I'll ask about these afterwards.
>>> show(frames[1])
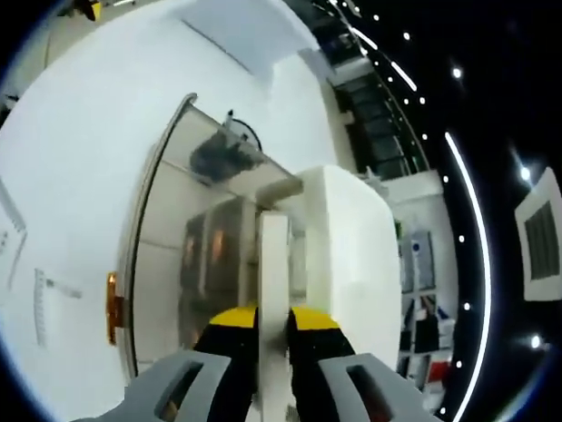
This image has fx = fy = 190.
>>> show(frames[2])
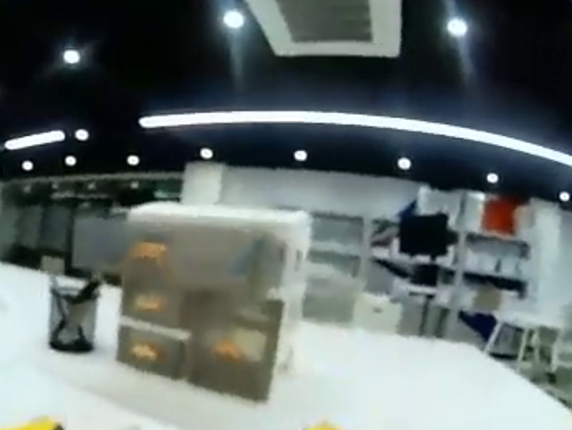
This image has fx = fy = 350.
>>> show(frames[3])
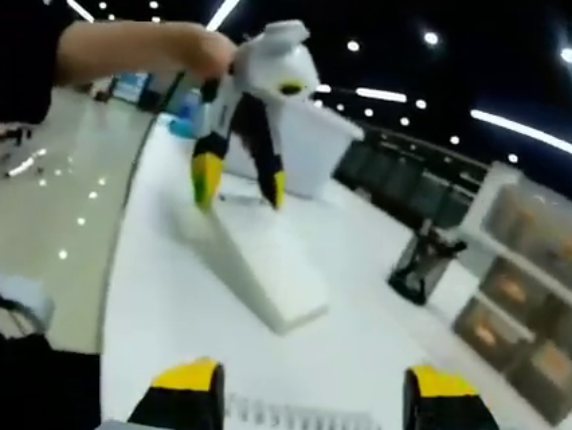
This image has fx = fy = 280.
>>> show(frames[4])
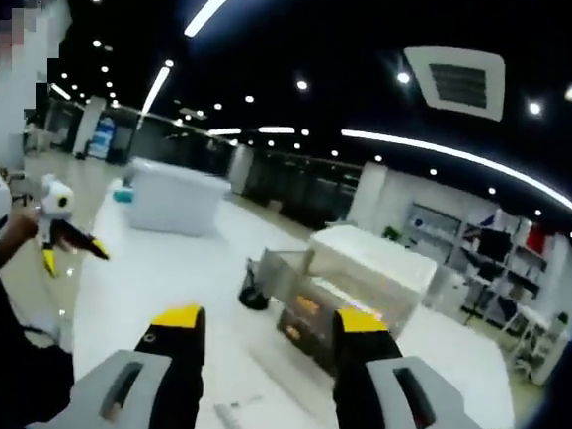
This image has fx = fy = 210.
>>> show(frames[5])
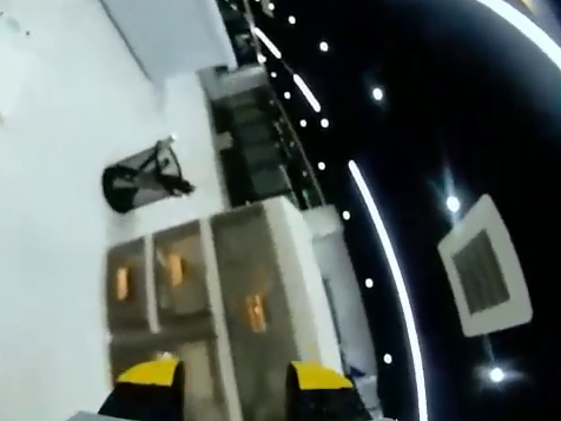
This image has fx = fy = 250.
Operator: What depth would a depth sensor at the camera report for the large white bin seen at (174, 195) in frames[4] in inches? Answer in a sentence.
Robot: The large white bin seen at (174, 195) in frames[4] has a depth from the camera of 26.8 inches.
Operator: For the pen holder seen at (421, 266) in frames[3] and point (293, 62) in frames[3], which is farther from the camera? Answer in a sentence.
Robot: Comparing the pen holder seen at (421, 266) in frames[3] with point (293, 62) in frames[3], the object at greater depth is the pen holder seen at (421, 266) in frames[3].
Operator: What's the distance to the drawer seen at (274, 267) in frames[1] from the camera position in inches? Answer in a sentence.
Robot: The distance between the camera and the drawer seen at (274, 267) in frames[1] comes out to 3.9 inches.
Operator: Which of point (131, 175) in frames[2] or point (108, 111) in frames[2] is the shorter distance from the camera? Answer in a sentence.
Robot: In the depth comparison of point (131, 175) in frames[2] and point (108, 111) in frames[2], the closer one is point (108, 111) in frames[2].
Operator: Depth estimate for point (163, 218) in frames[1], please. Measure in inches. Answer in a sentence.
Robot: Point (163, 218) in frames[1] is at a depth of 9.5 inches.
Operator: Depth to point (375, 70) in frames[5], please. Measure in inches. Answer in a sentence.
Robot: From where the picture was taken, point (375, 70) in frames[5] is about 114.8 inches away.
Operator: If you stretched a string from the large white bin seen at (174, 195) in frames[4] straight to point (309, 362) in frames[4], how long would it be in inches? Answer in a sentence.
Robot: The distance separating the large white bin seen at (174, 195) in frames[4] and point (309, 362) in frames[4] is roughly 26.5 inches.
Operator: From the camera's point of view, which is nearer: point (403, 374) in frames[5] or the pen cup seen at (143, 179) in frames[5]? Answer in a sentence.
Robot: Depth-wise, of point (403, 374) in frames[5] and the pen cup seen at (143, 179) in frames[5], the nearer is the pen cup seen at (143, 179) in frames[5].
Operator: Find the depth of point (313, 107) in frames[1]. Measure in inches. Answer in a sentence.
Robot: The distance from the camera to point (313, 107) in frames[1] is 39.8 inches.
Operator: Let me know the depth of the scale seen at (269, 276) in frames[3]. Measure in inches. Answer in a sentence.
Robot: From the lens, the scale seen at (269, 276) in frames[3] is about 9.3 inches away.
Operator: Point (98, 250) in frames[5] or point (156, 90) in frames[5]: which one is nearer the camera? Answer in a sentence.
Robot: Of point (98, 250) in frames[5] and point (156, 90) in frames[5], the one in front from the camera's view is point (98, 250) in frames[5].
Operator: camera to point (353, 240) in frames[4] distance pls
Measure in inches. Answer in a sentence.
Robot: Point (353, 240) in frames[4] is at a depth of 15.4 inches.
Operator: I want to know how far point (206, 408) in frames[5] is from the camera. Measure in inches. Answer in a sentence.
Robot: The depth of point (206, 408) in frames[5] is 6.4 inches.
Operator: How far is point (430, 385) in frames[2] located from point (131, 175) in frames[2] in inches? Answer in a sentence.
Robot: The 3D distance between point (430, 385) in frames[2] and point (131, 175) in frames[2] comes to 223.8 inches.
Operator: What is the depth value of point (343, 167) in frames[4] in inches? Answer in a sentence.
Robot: The depth at point (343, 167) in frames[4] is 217.8 inches.
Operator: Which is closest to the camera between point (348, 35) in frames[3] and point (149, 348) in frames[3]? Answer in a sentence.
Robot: Between point (348, 35) in frames[3] and point (149, 348) in frames[3], the lens is nearest to point (149, 348) in frames[3].
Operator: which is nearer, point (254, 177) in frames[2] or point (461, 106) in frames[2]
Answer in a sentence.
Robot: Out of point (254, 177) in frames[2] and point (461, 106) in frames[2], closest to the camera is point (461, 106) in frames[2].
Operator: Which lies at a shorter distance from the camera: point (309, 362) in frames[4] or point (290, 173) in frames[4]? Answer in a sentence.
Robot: Measured from the camera, the closer of point (309, 362) in frames[4] and point (290, 173) in frames[4] is point (309, 362) in frames[4].
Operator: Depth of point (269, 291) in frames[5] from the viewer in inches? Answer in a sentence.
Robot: By my estimate, point (269, 291) in frames[5] is 8.3 inches from the camera.
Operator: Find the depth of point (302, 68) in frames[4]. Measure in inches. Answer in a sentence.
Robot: The estimated depth of point (302, 68) in frames[4] from the camera is 102.6 inches.
